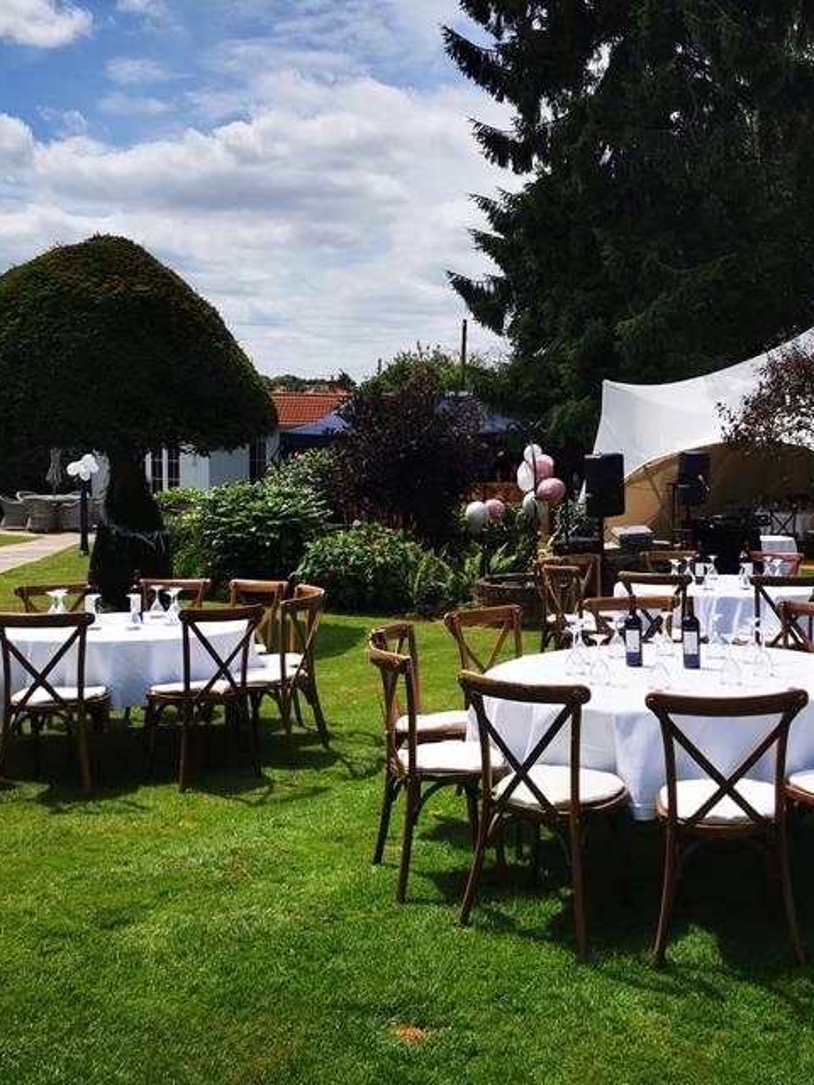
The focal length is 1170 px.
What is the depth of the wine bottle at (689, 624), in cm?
506.2
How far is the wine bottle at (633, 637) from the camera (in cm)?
502.3
